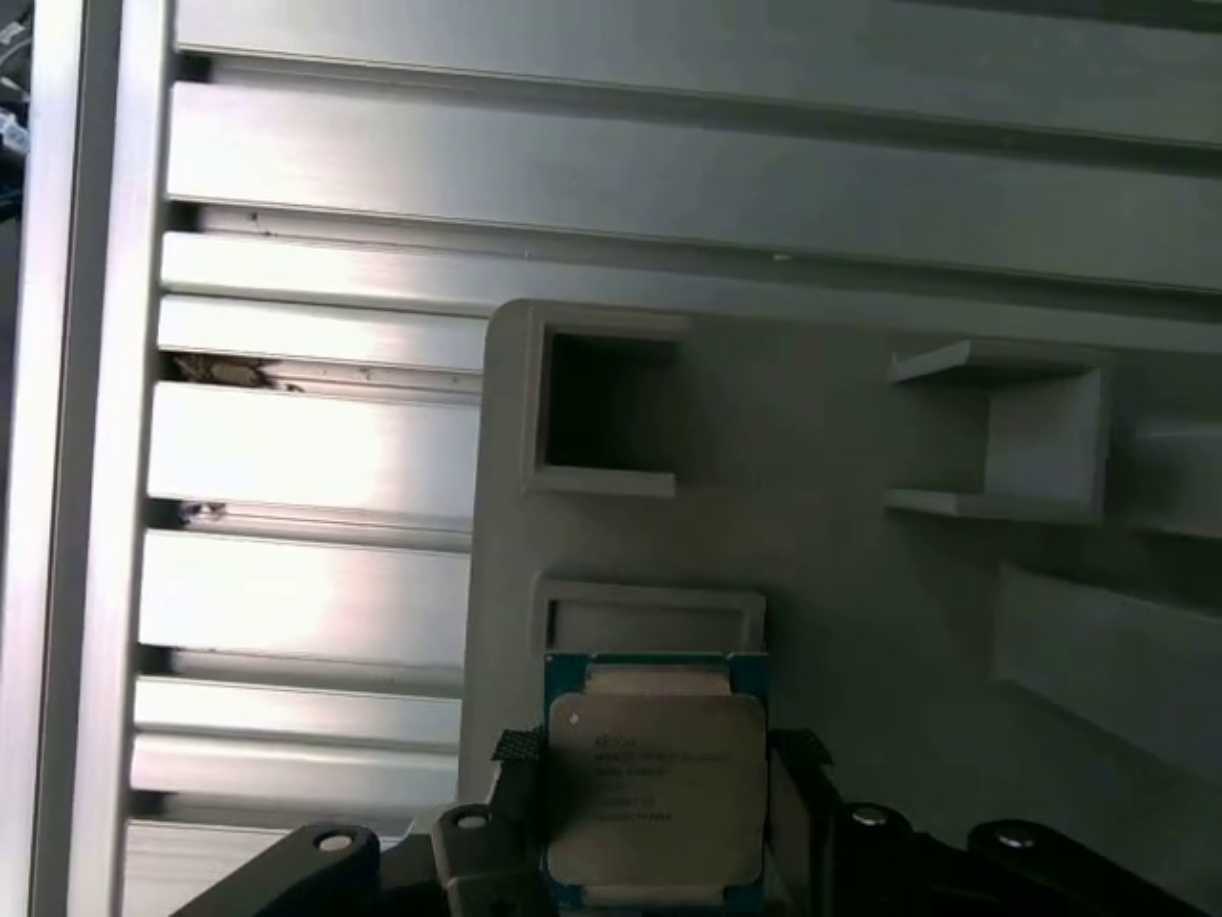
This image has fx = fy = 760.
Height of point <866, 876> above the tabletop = 109 mm
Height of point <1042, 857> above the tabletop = 110 mm
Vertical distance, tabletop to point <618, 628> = 18 mm
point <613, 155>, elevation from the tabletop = 0 mm
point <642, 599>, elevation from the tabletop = 19 mm
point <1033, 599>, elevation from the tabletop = 20 mm
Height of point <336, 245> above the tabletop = 0 mm
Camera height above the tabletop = 204 mm
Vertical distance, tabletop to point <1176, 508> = 21 mm
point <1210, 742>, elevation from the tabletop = 75 mm
